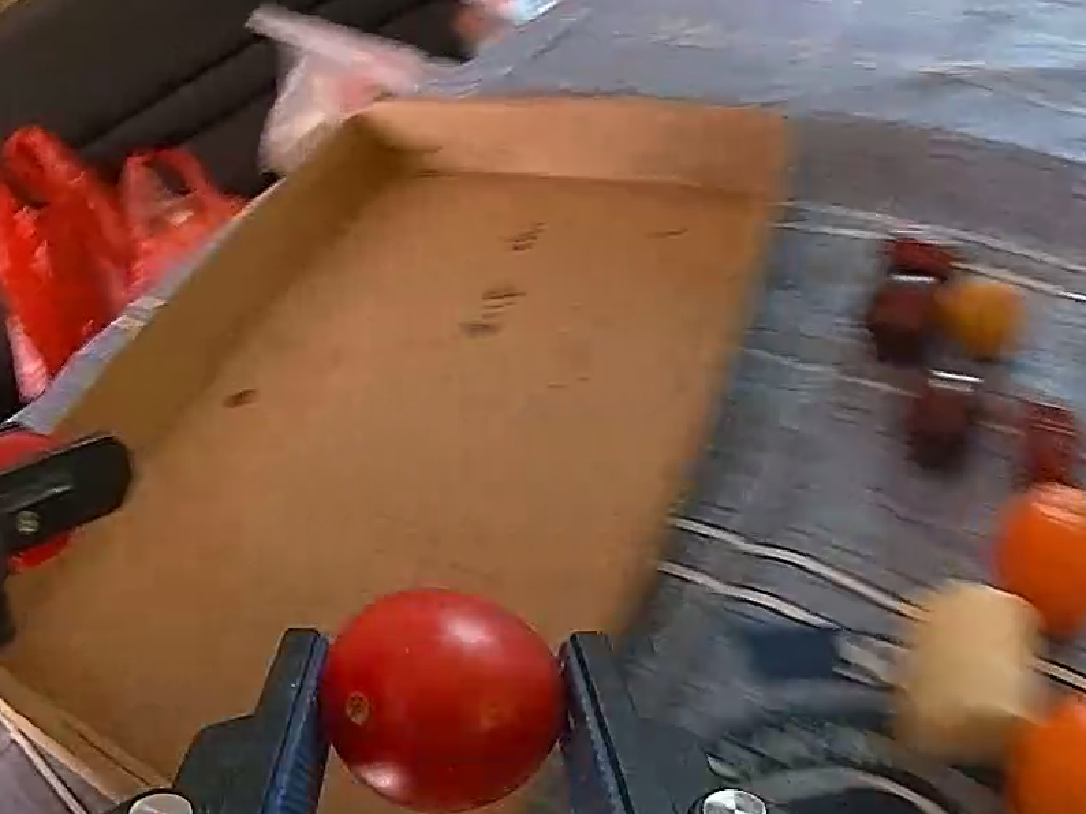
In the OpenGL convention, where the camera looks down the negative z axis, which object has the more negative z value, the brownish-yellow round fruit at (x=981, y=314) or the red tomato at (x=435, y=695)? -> the brownish-yellow round fruit
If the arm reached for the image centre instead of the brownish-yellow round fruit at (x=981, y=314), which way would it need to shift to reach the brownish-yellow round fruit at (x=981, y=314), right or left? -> right
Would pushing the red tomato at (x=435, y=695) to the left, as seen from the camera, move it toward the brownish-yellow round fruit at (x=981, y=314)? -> no
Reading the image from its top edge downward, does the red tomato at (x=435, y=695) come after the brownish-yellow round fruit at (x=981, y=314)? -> yes
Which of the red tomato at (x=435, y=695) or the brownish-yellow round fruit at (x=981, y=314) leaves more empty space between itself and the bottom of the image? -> the brownish-yellow round fruit
